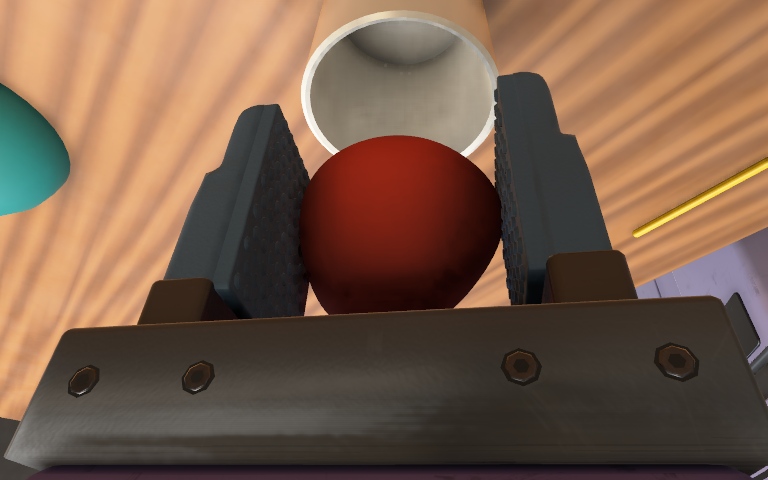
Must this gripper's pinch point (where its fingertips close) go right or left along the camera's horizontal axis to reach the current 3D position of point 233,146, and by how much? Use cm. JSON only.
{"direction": "left", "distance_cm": 3.6}

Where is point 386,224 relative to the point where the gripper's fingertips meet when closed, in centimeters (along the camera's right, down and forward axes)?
(-0.3, 2.0, -2.5)

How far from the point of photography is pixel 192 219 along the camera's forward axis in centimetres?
9.8

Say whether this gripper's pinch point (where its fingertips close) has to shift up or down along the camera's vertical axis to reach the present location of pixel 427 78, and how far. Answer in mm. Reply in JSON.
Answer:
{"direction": "up", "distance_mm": 50}

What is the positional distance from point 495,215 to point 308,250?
0.145 ft

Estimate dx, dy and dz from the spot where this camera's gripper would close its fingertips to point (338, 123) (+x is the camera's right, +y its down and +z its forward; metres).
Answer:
(-0.021, -0.022, 0.066)

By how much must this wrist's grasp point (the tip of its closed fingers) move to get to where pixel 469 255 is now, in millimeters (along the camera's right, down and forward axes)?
(16, 27, -19)

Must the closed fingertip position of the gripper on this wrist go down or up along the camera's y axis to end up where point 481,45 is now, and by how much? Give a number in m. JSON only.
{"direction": "up", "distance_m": 0.036}

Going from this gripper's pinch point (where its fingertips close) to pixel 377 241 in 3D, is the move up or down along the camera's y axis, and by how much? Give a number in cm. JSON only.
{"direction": "down", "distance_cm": 2.4}

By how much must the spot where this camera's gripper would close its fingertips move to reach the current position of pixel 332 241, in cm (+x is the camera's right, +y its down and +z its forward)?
(-1.4, 2.4, -2.0)

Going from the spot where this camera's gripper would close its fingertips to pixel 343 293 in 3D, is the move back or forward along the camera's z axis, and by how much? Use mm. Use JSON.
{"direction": "back", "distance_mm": 20}

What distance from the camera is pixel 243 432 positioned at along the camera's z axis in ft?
0.206

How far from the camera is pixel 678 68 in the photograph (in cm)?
24.0

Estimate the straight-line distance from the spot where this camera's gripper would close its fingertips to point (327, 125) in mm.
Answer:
66

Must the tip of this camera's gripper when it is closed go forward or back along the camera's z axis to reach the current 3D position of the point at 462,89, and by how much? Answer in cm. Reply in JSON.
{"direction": "forward", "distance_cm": 7.5}

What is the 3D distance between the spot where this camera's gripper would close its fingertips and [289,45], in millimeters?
137

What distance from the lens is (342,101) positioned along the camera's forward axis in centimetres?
20.3

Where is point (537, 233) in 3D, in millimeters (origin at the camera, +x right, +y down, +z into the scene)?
(25, -1, 82)

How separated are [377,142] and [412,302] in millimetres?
38

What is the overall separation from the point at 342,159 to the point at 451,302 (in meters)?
0.041
